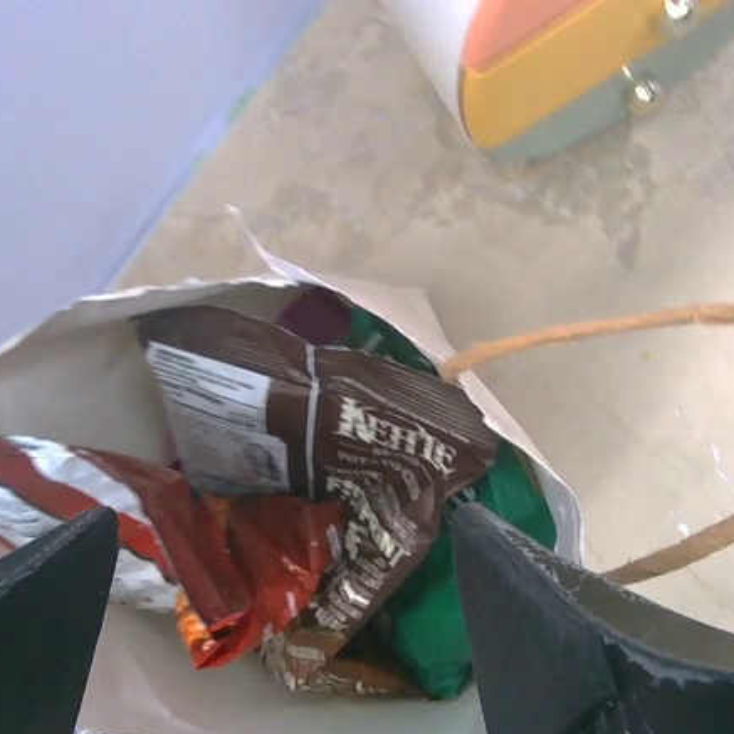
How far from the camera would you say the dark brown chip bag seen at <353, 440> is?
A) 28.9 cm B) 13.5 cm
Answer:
A
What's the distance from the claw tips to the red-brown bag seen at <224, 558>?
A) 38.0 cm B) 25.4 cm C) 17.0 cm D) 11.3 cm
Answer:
D
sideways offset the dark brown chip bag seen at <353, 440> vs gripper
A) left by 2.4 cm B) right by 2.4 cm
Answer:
B
